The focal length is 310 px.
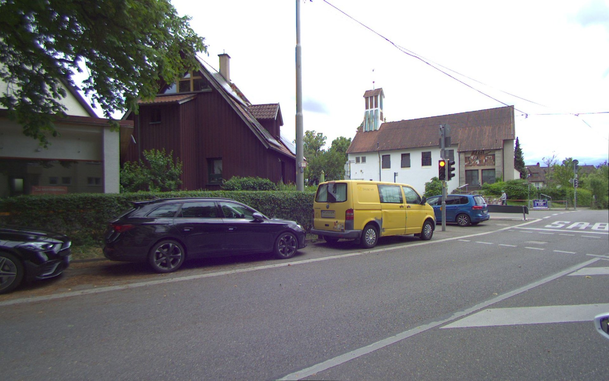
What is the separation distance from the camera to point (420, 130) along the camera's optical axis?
51.9 metres

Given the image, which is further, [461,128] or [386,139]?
[386,139]

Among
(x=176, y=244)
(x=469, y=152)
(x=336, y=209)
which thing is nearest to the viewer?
(x=176, y=244)

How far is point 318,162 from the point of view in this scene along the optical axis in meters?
20.7

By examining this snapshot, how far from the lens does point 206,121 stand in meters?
16.5

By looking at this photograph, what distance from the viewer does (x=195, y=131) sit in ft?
54.6

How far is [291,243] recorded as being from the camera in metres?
7.77

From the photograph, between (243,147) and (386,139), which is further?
(386,139)

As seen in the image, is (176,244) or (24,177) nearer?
(176,244)

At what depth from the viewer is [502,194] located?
1261 inches

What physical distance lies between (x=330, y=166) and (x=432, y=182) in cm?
2049

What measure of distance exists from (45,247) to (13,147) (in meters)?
8.49

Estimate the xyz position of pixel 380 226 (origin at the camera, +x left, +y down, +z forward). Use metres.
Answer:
(-2.24, 0.99, 9.53)

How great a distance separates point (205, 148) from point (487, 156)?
134ft

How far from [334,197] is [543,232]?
8.84m

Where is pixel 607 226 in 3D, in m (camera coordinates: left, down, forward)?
(-13.10, 1.42, 13.62)

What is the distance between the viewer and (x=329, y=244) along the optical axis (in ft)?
30.4

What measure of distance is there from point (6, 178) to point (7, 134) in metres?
5.99

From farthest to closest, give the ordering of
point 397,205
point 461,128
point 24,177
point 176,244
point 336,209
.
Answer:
point 461,128
point 24,177
point 397,205
point 336,209
point 176,244

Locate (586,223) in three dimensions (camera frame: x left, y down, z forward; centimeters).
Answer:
(-1352, 140, 1510)

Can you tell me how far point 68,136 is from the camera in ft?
38.6

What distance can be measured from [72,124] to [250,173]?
7474 millimetres

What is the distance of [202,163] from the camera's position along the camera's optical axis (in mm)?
16638
